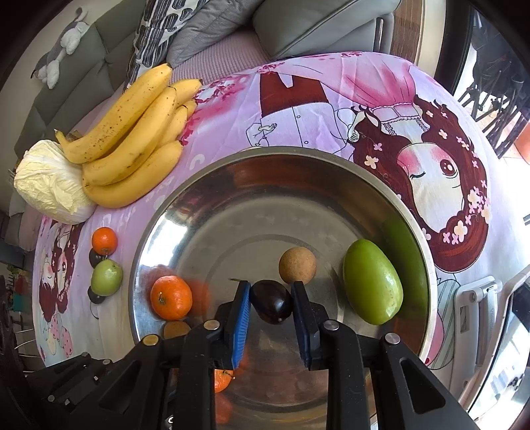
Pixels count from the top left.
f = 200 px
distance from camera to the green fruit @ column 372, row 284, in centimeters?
10.6cm
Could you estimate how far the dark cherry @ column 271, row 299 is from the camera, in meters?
0.107m
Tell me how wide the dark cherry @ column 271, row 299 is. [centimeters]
2.1cm
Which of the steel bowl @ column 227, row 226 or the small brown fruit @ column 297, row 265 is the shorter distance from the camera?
The small brown fruit
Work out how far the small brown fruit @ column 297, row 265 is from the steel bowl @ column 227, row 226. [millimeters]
76mm
